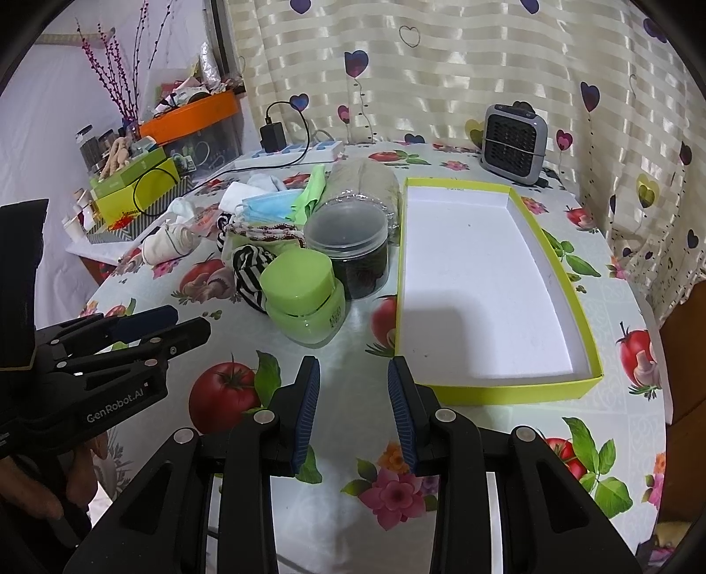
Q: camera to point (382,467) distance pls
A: It's roughly 143 mm from the lens.
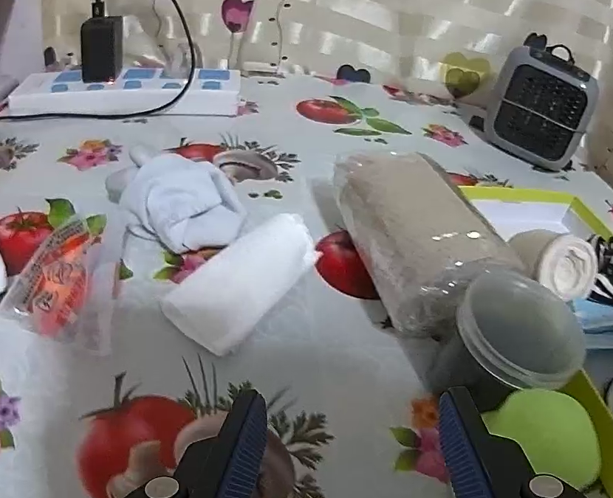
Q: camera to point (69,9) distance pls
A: It's roughly 474 mm from the lens.
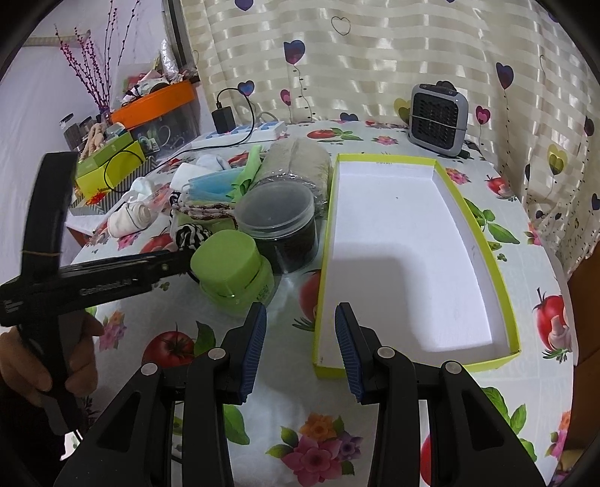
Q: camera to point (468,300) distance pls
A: It's roughly 161 mm from the lens.
